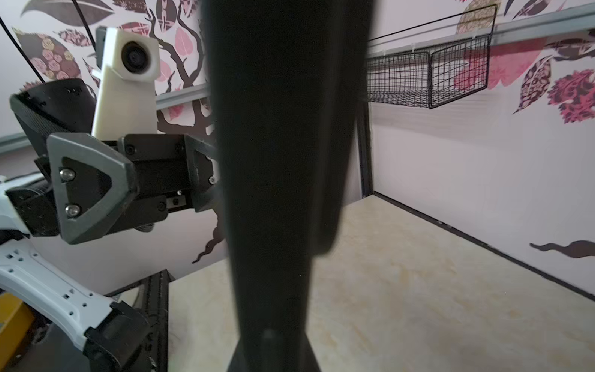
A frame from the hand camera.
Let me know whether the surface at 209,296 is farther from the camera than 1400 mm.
No
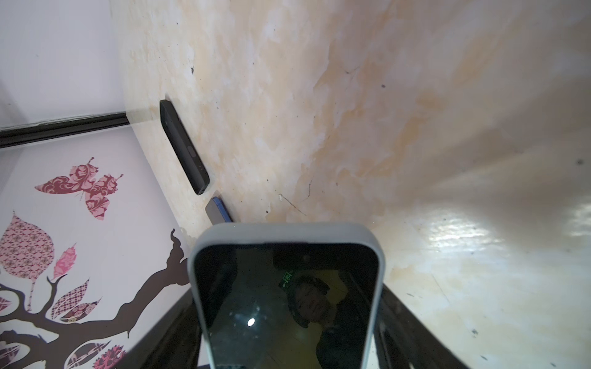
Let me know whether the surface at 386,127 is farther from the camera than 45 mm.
Yes
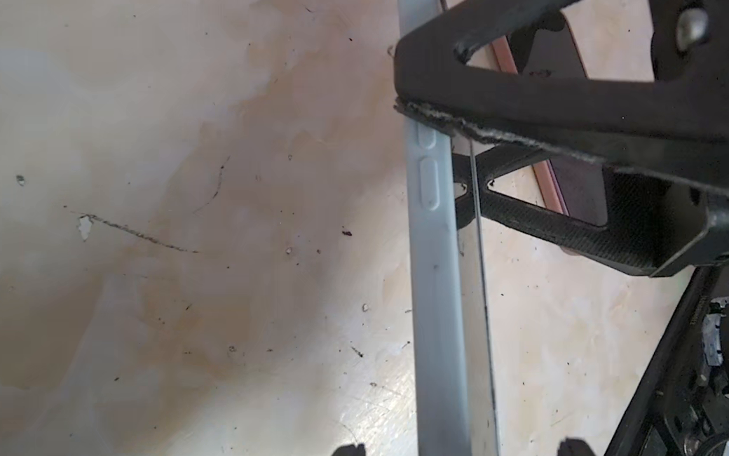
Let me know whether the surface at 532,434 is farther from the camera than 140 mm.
Yes
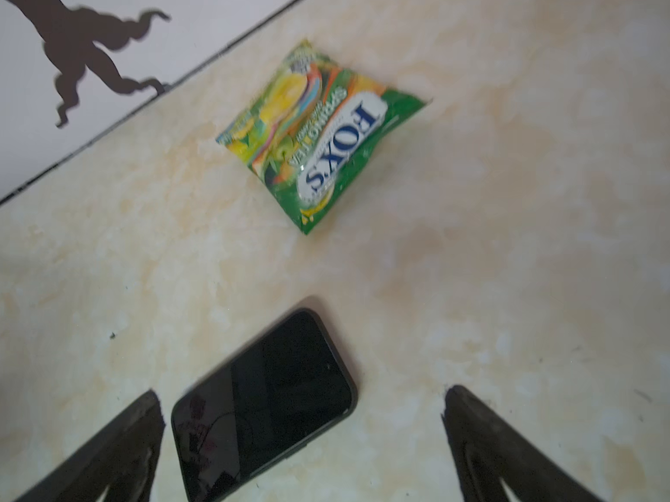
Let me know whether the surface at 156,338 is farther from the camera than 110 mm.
Yes
